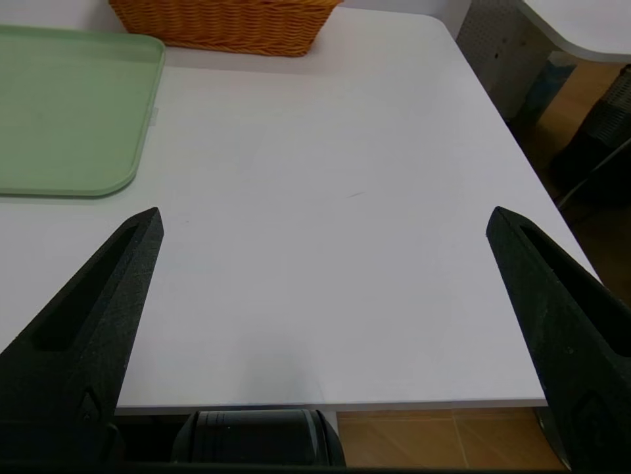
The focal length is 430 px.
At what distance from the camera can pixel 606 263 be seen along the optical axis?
1541 millimetres

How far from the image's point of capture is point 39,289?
28.5 cm

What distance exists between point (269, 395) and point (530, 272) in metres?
0.206

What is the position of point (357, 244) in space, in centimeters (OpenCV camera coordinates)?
(3.4, 0.6, 35.8)

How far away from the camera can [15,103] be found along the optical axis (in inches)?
15.69

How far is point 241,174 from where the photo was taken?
38.9 centimetres

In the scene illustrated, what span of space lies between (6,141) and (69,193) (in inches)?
3.81

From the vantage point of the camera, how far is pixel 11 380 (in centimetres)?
6.3

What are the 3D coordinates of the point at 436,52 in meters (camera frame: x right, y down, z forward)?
(0.168, -0.258, 0.608)

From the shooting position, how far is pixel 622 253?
1.583 metres

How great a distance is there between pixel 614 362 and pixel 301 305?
248mm

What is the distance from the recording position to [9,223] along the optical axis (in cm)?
31.4

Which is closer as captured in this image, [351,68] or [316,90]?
[316,90]

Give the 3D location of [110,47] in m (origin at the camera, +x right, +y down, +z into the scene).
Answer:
(-0.243, -0.223, 0.487)

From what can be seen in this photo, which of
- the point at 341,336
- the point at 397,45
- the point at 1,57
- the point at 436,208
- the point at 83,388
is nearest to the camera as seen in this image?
the point at 83,388

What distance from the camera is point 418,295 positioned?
0.335m

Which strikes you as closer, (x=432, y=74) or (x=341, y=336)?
(x=341, y=336)

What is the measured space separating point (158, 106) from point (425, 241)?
29.9 centimetres

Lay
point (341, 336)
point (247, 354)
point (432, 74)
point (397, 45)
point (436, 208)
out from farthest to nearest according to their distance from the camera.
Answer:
point (397, 45) > point (432, 74) > point (436, 208) > point (341, 336) > point (247, 354)

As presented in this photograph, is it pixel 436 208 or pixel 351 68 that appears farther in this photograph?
pixel 351 68

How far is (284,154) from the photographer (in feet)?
1.364

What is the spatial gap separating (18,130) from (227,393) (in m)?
0.316

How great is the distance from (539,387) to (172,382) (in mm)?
246
